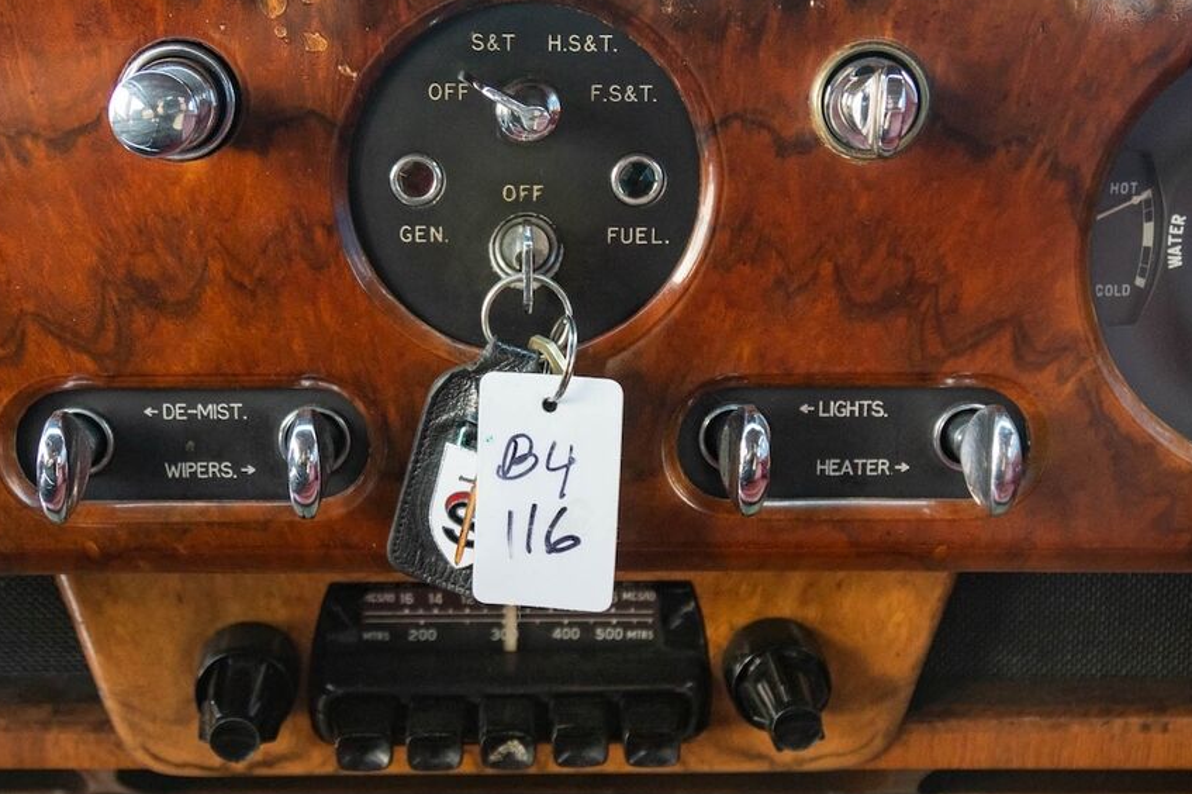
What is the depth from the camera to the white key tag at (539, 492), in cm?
39.2
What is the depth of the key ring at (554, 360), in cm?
39.2
